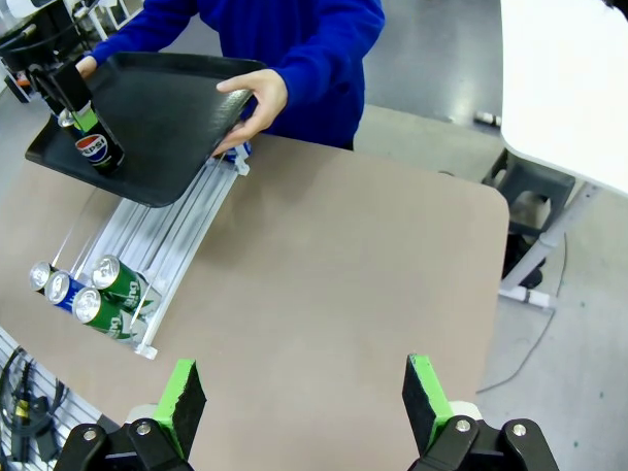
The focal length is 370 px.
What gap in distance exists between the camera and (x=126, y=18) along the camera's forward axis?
9.082 ft

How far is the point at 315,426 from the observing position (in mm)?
467

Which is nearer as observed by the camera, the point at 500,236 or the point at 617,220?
the point at 500,236

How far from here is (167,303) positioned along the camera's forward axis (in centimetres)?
56.8

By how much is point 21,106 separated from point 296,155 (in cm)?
344.9

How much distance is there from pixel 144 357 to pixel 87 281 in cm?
19.6

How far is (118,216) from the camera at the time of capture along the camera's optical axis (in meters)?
0.662

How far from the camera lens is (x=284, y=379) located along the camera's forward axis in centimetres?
50.2

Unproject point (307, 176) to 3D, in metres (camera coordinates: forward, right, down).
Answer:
(0.660, -0.011, -0.104)

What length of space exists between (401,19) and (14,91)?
3.370 meters

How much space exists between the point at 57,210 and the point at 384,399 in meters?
0.769

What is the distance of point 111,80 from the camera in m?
0.604

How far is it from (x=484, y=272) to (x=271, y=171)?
0.407 metres

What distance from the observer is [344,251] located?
58.6 centimetres

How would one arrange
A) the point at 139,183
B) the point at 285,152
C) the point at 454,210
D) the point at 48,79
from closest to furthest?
1. the point at 48,79
2. the point at 139,183
3. the point at 454,210
4. the point at 285,152

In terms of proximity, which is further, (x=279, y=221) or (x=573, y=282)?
(x=573, y=282)

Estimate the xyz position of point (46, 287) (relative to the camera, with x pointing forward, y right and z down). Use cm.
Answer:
(45.1, -39.5, 7.3)

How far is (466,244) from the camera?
1.865ft

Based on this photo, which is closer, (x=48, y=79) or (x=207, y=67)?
(x=48, y=79)

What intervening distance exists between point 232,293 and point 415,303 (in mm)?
280

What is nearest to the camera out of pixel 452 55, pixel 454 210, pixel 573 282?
pixel 454 210

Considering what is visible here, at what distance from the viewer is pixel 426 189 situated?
0.625 m

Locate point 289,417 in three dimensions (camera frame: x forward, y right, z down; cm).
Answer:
(47.5, -3.4, 25.2)
